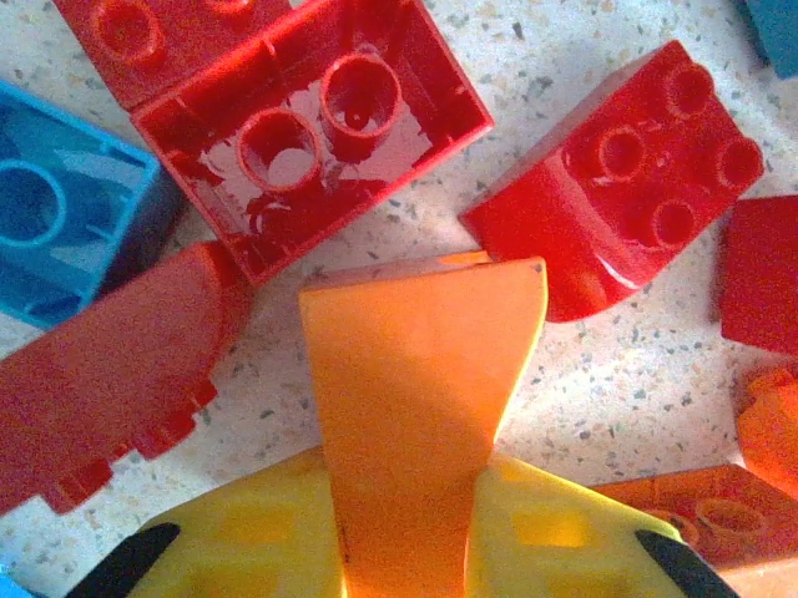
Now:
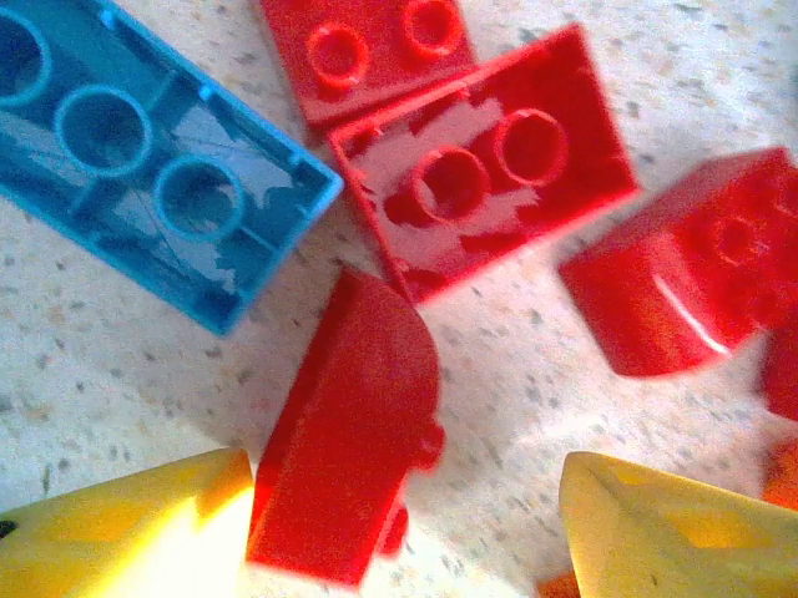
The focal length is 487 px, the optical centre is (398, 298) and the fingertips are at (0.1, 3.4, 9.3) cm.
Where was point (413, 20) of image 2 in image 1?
out of view
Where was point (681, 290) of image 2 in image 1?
[581, 221]
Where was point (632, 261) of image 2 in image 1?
[524, 197]
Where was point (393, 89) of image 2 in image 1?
[210, 55]
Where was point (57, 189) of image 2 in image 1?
out of view
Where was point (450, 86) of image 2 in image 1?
[250, 43]
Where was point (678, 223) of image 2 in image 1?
[561, 146]
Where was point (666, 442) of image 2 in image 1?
[617, 386]
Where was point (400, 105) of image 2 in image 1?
[201, 72]
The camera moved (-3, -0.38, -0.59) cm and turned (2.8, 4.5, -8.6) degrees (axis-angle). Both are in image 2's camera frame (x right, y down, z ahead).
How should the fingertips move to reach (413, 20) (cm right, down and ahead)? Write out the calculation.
In image 1: out of view, so can't triangulate
Depth: about 7.8 cm
Right of the camera = (x - centre x) * depth / focal length = (413 - 398) * 7.8 / 487 = 0.2 cm
Down from the camera = (y - centre y) * depth / focal length = (20 - 298) * 7.8 / 487 = -4.5 cm
From the fingertips = (right, down, depth) - fingertips = (0.2, -4.5, 7.8) - (0.1, 3.4, 9.3) = (0.1, -7.9, -1.5) cm
Between the fingers? no
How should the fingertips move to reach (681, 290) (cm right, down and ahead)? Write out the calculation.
In image 1: (581, 221)
Lens distortion: small
Without the rotation = (581, 221) rotated by (-2.8, -4.5, 8.6) degrees = (545, 271)
Parallax in x = 545 - 681 = -136 px
Pixels from centre = 545 - 398 = 147 px
Depth = (focal length * move right - pixels from centre * move ahead) / parallax = (487 * (-3) - 147 * (-0.59)) / (-136) = (-1461 - (-86.73)) / (-136) = -1374.27 / (-136) = 10.1 cm
Right of the camera = (x - centre x) * depth / focal length = (681 - 398) * 10.1 / 487 = 5.9 cm
Down from the camera = (y - centre y) * depth / focal length = (290 - 298) * 10.1 / 487 = -0.2 cm
From the fingertips = (right, down, depth) - fingertips = (5.9, -0.2, 10.1) - (0.1, 3.4, 9.3) = (5.8, -3.6, 0.8) cm
Between the fingers? no
